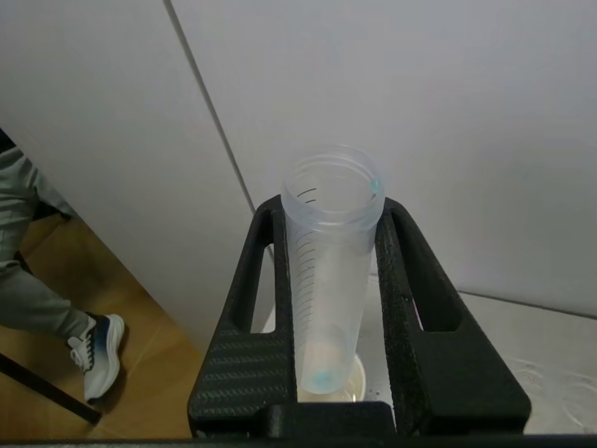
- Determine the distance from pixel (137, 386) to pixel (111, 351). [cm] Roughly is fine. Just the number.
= 14
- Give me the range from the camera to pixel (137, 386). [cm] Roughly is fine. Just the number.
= 130
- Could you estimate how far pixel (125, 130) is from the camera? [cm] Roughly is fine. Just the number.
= 47
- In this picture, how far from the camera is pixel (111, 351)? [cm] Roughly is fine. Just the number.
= 132
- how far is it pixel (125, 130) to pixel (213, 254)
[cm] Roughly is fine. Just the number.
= 26
